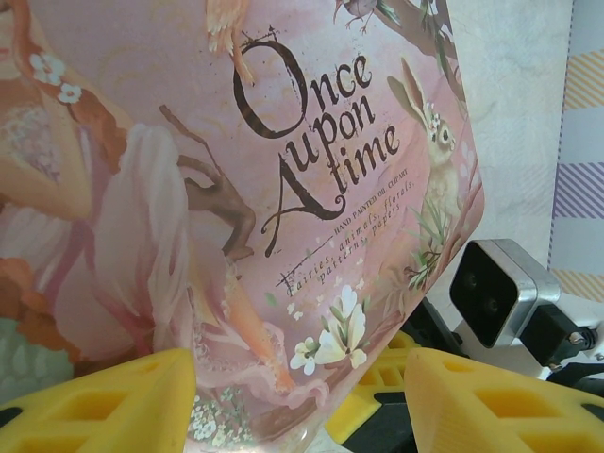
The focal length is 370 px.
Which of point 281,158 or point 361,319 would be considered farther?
point 361,319

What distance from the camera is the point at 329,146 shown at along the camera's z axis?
120 millimetres

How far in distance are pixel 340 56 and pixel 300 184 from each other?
0.148ft

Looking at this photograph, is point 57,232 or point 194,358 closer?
point 57,232

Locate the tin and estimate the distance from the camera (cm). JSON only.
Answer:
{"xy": [283, 189], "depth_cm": 11.0}

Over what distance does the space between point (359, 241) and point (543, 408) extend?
7.7 cm

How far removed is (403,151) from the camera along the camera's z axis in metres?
0.15

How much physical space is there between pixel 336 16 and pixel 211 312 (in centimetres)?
9.9

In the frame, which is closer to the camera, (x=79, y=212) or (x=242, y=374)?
(x=79, y=212)

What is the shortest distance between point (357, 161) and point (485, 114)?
324 millimetres

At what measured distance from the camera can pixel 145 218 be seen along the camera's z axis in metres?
0.08

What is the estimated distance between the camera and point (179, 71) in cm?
8.7

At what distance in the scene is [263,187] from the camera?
4.14 inches

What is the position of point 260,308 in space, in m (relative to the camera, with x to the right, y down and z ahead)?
(-0.010, 0.023, 0.108)

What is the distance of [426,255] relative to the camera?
0.533 feet

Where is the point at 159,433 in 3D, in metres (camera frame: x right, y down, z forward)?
(-0.027, 0.040, 0.071)

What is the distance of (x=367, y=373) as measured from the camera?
17.6 centimetres

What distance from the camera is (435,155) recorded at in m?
0.16
